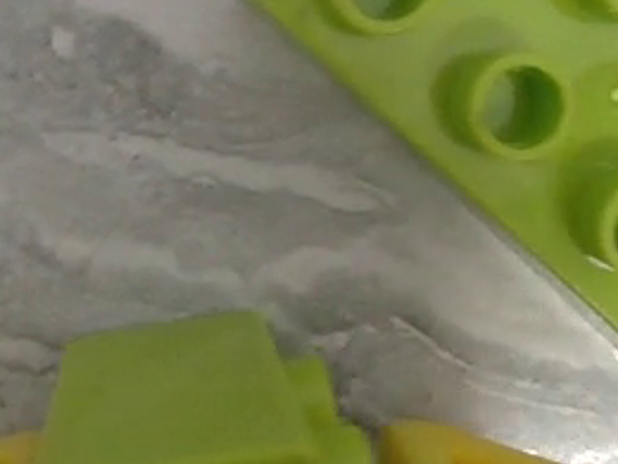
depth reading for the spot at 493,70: 3.2 in.
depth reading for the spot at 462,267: 3.8 in.
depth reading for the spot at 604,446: 4.1 in.
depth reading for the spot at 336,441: 3.0 in.
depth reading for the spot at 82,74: 3.4 in.
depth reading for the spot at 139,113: 3.4 in.
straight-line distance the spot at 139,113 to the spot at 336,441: 1.4 in.
